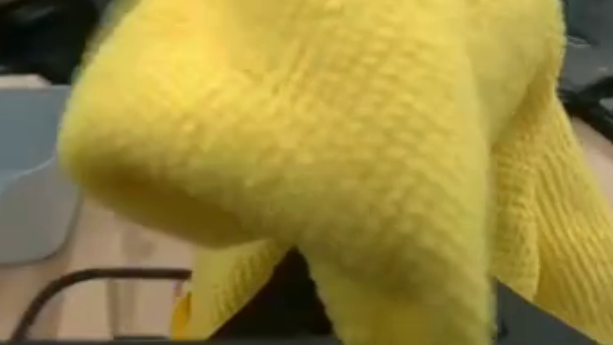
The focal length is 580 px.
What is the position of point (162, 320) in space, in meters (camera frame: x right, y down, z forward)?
(-0.094, 0.096, 0.387)

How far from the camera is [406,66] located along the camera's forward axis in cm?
6.2

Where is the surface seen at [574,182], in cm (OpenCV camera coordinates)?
(4.9, 0.2, 10.4)

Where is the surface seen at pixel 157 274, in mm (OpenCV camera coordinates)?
(-106, 72, 421)

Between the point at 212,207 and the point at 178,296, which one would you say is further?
the point at 178,296

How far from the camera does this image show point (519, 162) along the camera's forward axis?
0.09 meters

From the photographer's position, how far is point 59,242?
435 millimetres

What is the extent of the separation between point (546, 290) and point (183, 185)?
7.2 centimetres

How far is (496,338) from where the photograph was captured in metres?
0.06

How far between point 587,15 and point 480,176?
13.027 ft

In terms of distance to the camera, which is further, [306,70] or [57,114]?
[57,114]

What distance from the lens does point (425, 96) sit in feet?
0.20

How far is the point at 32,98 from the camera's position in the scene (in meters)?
0.47

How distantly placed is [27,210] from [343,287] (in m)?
0.39

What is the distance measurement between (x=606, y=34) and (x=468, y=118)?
3.68 meters

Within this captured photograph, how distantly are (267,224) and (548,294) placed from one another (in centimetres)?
6.4

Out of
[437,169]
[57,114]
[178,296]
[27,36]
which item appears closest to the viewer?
[437,169]

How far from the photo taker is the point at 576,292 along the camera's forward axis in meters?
0.10

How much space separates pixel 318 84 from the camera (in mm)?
62

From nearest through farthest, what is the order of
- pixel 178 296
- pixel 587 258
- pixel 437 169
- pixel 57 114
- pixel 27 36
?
pixel 437 169 < pixel 587 258 < pixel 27 36 < pixel 178 296 < pixel 57 114

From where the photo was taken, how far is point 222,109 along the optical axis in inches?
2.46

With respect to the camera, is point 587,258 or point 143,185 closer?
point 143,185
